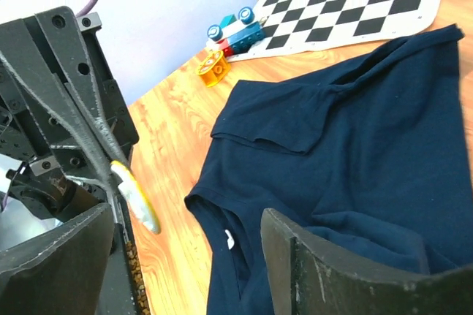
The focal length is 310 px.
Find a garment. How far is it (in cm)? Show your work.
Location: (338, 149)
Endpoints: (190, 210), (469, 174)
Apparent size = sqrt((469 - 190)**2 + (210 - 174)**2) = 281 px
Physical size ~ 28.6 cm
Distance = focal length * physical size / apparent size = 310 * 28.6 / 281 = 31.6 cm
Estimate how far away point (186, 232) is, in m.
0.407
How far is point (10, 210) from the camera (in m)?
0.702
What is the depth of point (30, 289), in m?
0.077
